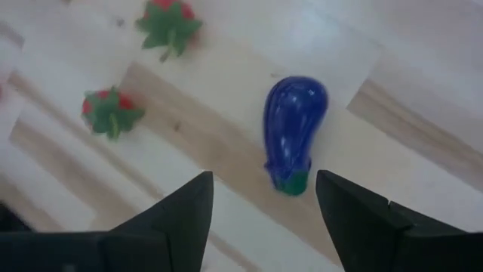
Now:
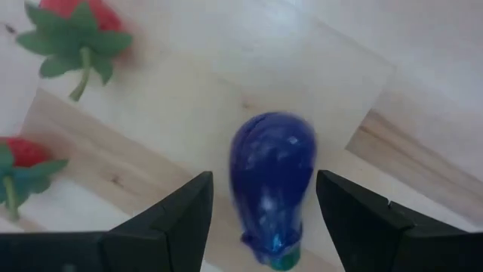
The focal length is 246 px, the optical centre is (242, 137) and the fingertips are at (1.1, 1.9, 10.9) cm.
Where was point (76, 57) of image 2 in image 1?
[164, 36]
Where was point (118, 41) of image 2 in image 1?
[192, 25]
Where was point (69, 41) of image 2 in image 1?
[163, 24]
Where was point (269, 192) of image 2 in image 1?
[289, 132]
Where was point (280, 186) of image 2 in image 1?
[297, 127]
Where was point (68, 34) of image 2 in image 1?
[163, 20]
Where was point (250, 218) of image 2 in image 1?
[273, 150]
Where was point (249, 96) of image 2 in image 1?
[279, 68]
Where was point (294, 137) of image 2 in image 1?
[312, 91]
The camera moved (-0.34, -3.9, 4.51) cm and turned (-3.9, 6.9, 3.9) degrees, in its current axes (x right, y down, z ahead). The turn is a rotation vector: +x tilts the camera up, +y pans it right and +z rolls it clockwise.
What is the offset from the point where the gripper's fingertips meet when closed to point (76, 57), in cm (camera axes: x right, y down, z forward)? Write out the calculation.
In image 1: (164, 36)
Lens distortion: small
Without the rotation = (164, 36) rotated by (3.9, -6.9, -3.9) degrees = (119, 17)
Disparity in x = 119 − 76 = 43 px
Pixels from centre = 119 − 242 = -123 px
Depth = (focal length × move right − pixels from centre × move ahead) ÷ disparity = (246 × (-0.34) − (-123) × 4.51) ÷ 43 = (-83.64 − (-554.73)) ÷ 43 = 471.09 ÷ 43 = 11.0 cm
Right of the camera = (x − centre x) × depth ÷ focal length = (76 − 242) × 11.0 ÷ 246 = -7.4 cm
Down from the camera = (y − centre y) × depth ÷ focal length = (57 − 137) × 11.0 ÷ 246 = -3.6 cm
From the fingertips = (right, down, depth) − fingertips = (-7.4, -3.6, 11.0) − (1.1, 1.9, 10.9) = (-8.5, -5.5, 0.1) cm
If I closed now, would that point be between the fingertips? no
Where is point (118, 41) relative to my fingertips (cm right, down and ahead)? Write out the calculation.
In image 1: (192, 25)
Lens distortion: small
Without the rotation = (192, 25) rotated by (3.9, -6.9, -3.9) degrees = (149, 5)
Disparity in y = 5 − 41 = -36 px
Pixels from centre = 5 − 137 = -132 px
Depth = (focal length × move down − pixels from centre × move ahead) ÷ disparity = (246 × (-3.9) − (-132) × 4.51) ÷ (-36) = (-959.4 − (-595.32)) ÷ (-36) = -364.08 ÷ (-36) = 10.1 cm
Right of the camera = (x − centre x) × depth ÷ focal length = (118 − 242) × 10.1 ÷ 246 = -5.1 cm
Down from the camera = (y − centre y) × depth ÷ focal length = (41 − 137) × 10.1 ÷ 246 = -3.9 cm
From the fingertips = (right, down, depth) − fingertips = (-5.1, -3.9, 10.1) − (1.1, 1.9, 10.9) = (-6.2, -5.8, -0.8) cm
If I closed now, would that point be between the fingertips? no
